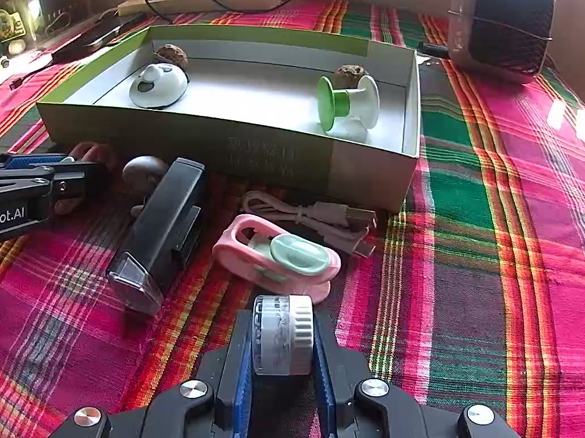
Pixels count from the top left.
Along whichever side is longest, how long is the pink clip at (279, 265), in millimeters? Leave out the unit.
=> 45
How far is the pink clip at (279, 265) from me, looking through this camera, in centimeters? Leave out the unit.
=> 12.6
